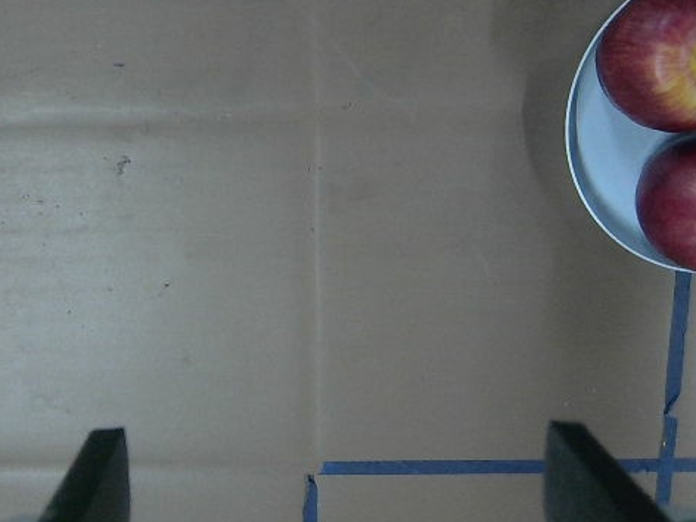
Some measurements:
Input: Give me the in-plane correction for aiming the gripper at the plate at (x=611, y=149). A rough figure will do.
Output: 180 mm right and 60 mm up
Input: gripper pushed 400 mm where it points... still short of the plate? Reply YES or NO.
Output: NO
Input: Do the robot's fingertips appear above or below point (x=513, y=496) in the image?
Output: above
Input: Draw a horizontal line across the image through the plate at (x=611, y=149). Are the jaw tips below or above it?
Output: below
